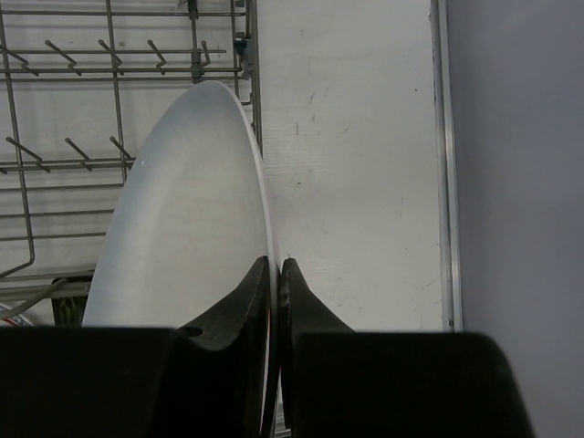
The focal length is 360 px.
> Let me know the depth of the surface at (140, 96).
42.0 centimetres.
> How far away does the surface at (395, 273) sit from the point where this was shot?
49.4 centimetres.
> For the log: distance between the surface at (140, 96) and the surface at (395, 273)?
39.7 centimetres.
> is the surface at (397, 149) further away than 35 centimetres from cam
True or false?
True.
> Estimate the distance between the camera and the surface at (57, 335).
3.3 centimetres.
